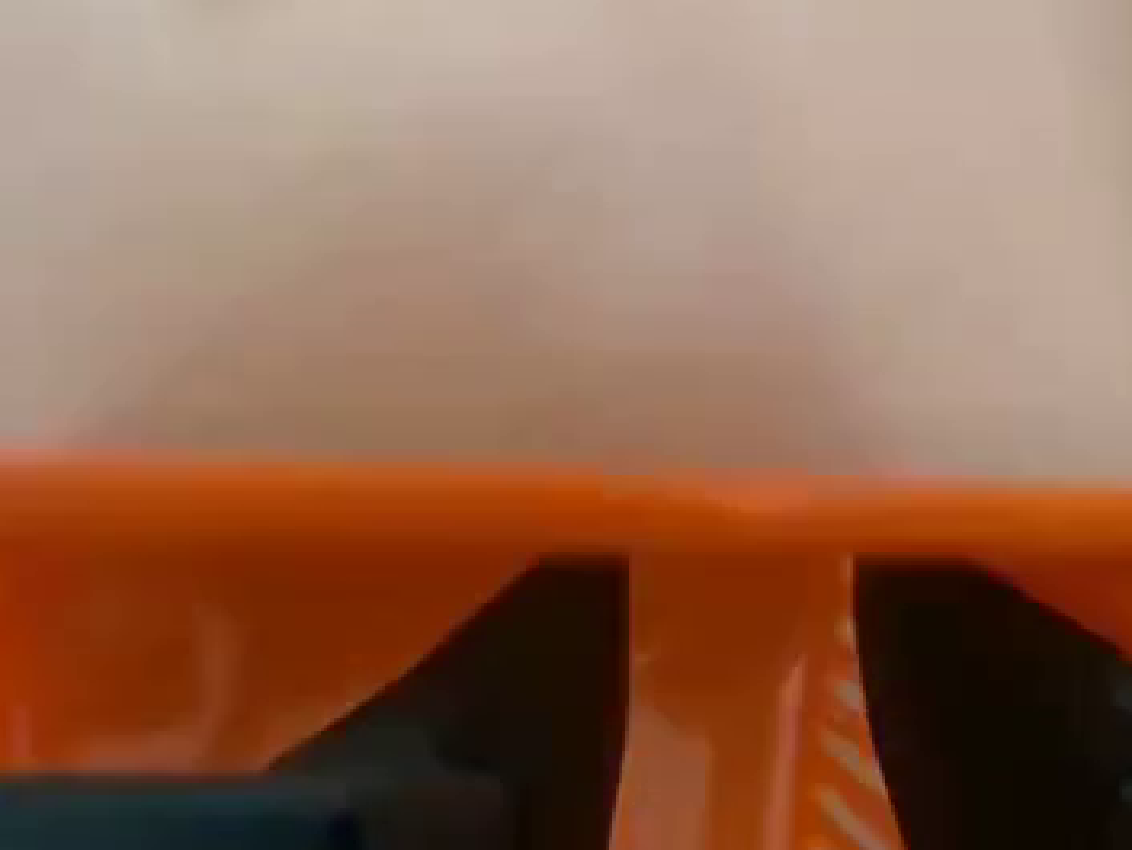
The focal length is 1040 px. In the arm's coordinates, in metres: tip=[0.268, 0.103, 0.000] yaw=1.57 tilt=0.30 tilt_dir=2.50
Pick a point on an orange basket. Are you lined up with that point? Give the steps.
Orange basket: pixel (732, 700)
Spot straight below the gripper: (715, 551)
Error right in the image ~ 0.002 m
Error up in the image ~ -0.019 m
Image right, in the arm's axes = (cos(yaw), sin(yaw)) = (cos(1.57), sin(1.57)) = (0.001, 1.000)
Image up, in the arm's axes = (-sin(yaw), cos(yaw)) = (-1.000, 0.001)
Move = error right * image right + error up * image up = 0.002 * (0.001, 1.000) + (-0.019) * (-1.000, 0.001) = (0.019, 0.002) m
Target = tip + move = (0.268, 0.103) + (0.019, 0.002) = (0.287, 0.105) m
Length of the move = sqrt(0.019**2 + 0.002**2) = 0.019 m
Lined up (within 0.02 m)? 0.019 < 0.02, so yes
